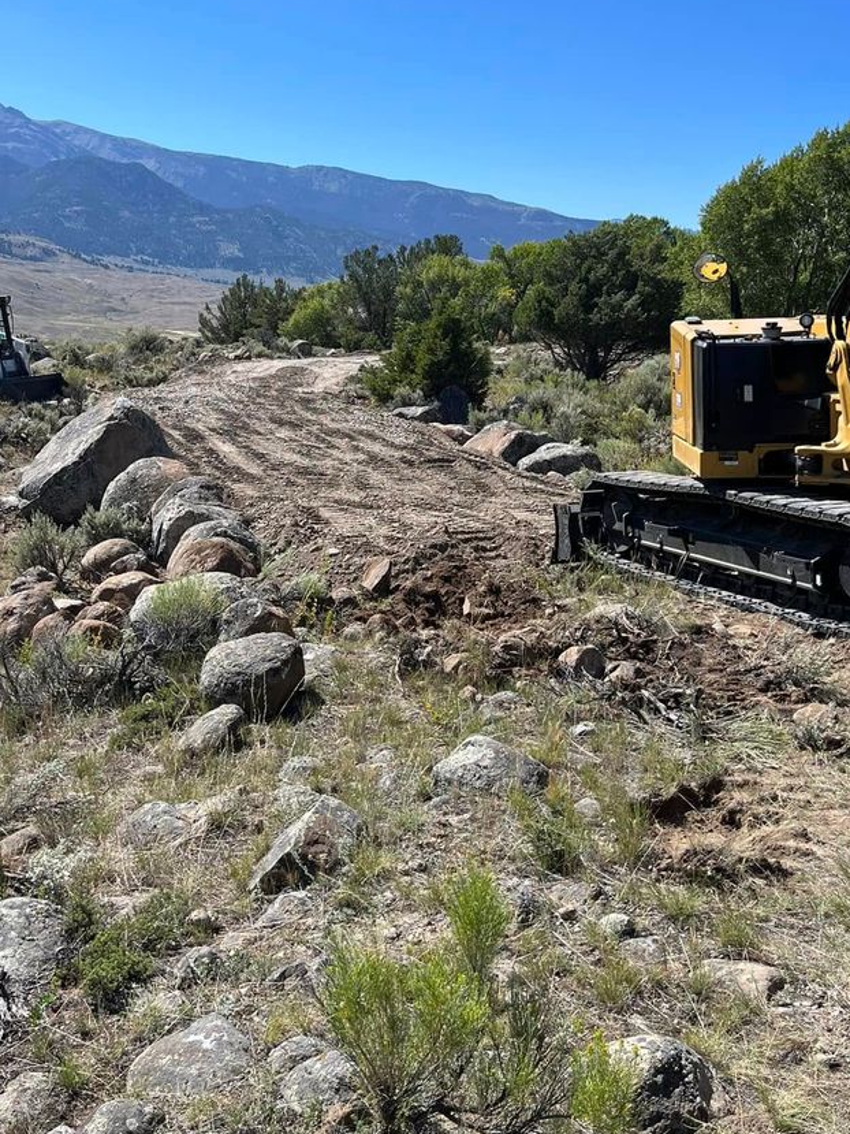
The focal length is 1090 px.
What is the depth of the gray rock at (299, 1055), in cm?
360.9
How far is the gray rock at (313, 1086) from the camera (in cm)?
341.2
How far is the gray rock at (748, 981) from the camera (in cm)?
405.9
